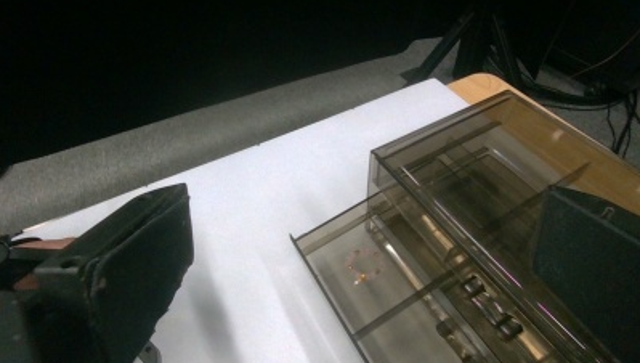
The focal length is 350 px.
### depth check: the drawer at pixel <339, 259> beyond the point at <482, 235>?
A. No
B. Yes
B. Yes

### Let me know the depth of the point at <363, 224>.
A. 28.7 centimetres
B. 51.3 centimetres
A. 28.7 centimetres

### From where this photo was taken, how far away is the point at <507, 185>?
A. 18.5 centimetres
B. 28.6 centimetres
B. 28.6 centimetres

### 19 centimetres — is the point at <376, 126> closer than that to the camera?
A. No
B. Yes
A. No

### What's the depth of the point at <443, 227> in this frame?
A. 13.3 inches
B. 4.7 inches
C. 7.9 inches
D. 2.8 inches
C. 7.9 inches

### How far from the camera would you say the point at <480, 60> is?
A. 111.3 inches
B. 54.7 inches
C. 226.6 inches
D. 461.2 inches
B. 54.7 inches

